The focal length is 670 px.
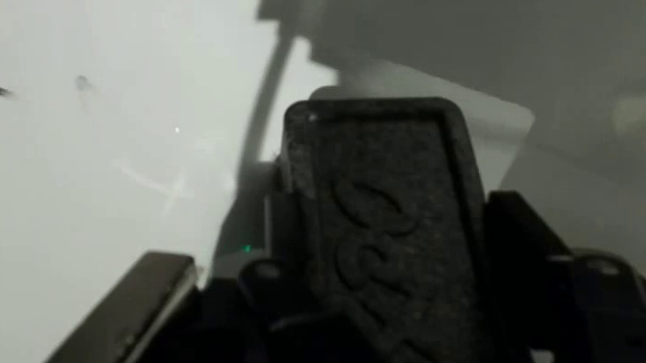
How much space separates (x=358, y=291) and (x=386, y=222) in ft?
0.061

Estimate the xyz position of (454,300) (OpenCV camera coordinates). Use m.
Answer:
(0.028, 0.026, 0.148)

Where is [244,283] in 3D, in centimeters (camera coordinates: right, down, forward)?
(-1.4, 1.8, 12.0)

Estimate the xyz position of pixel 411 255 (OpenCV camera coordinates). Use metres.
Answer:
(0.020, 0.017, 0.153)

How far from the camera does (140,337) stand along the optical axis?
10.1 cm

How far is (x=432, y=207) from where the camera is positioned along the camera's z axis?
6.32 inches

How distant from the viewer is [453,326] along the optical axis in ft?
0.478

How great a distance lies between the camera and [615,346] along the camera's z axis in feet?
0.326

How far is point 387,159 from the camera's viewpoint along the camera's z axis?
166mm

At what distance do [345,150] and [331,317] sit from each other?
7.0cm

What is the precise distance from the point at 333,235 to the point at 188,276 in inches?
1.78

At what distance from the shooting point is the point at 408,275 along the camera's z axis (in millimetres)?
150

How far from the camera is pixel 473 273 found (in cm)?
15.2

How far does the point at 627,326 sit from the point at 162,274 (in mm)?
75

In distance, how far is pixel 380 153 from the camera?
0.548ft

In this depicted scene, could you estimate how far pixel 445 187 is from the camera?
0.164 metres

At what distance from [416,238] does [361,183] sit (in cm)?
1.8
